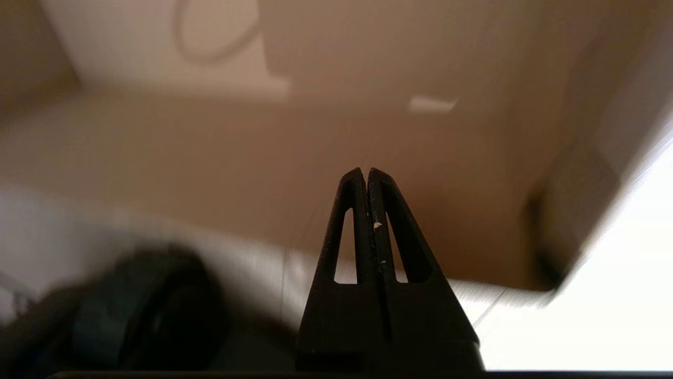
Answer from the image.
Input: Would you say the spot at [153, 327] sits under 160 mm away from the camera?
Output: No
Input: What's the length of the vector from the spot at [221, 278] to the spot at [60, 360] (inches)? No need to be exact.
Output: About 6 in.
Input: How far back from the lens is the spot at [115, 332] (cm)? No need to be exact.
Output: I'd say 29 cm.
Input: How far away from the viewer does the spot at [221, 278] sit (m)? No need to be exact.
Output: The spot at [221, 278] sits about 0.41 m away.
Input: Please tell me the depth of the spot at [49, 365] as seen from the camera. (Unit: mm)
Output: It's 279 mm away.
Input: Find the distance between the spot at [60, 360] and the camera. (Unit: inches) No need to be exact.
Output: Depth: 11 in.
